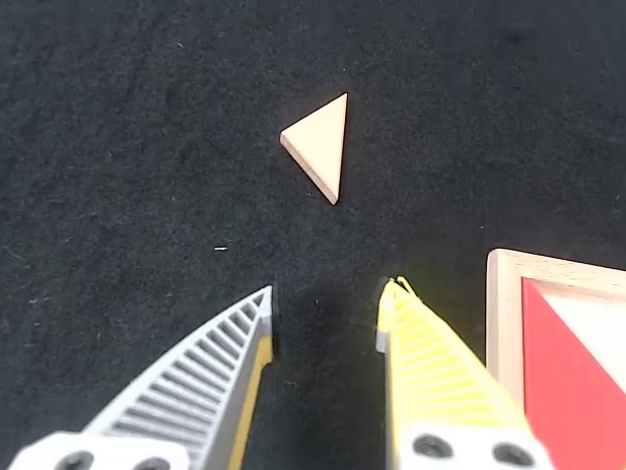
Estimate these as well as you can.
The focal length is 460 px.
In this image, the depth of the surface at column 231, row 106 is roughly 19.0 cm.
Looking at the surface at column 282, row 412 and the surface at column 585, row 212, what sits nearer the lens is the surface at column 282, row 412.
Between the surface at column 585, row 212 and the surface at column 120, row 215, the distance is 18.9 cm.
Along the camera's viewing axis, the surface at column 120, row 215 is 16.9 cm out.
